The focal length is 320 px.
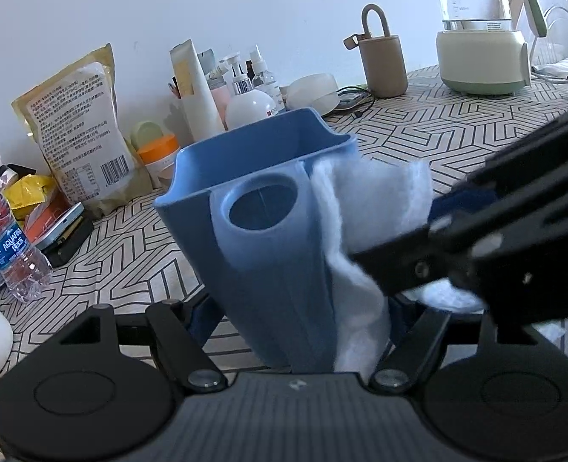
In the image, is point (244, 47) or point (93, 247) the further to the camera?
point (244, 47)

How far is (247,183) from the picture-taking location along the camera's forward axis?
3.21 inches

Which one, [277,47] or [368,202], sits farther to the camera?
[277,47]

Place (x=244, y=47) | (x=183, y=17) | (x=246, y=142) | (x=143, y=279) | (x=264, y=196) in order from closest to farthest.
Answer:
(x=264, y=196), (x=246, y=142), (x=143, y=279), (x=183, y=17), (x=244, y=47)

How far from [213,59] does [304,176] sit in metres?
0.372

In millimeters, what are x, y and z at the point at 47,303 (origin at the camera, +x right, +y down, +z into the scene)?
(-223, 71, 234)

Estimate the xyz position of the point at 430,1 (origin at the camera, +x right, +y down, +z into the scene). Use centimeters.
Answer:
(33.0, -51.9, 53.1)

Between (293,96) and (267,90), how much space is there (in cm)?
4.3

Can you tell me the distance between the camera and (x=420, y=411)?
5.0 cm

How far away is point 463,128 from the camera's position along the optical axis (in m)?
0.291

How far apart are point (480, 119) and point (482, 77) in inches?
3.63

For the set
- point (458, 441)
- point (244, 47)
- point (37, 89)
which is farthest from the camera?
point (244, 47)

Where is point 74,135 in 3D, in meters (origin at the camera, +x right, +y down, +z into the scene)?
(-0.259, -0.113, 0.318)

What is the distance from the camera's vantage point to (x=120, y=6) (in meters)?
0.350

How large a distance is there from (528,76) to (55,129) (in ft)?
2.095

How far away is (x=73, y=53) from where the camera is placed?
0.350 metres

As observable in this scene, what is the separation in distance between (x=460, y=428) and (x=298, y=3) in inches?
23.36

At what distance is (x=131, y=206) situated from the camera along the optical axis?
0.364 m

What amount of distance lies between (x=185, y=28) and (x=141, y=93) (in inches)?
4.89

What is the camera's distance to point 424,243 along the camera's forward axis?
0.081 m

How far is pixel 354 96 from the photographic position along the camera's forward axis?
16.76 inches

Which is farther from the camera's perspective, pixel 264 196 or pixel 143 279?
pixel 143 279

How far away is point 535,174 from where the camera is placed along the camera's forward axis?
80 millimetres
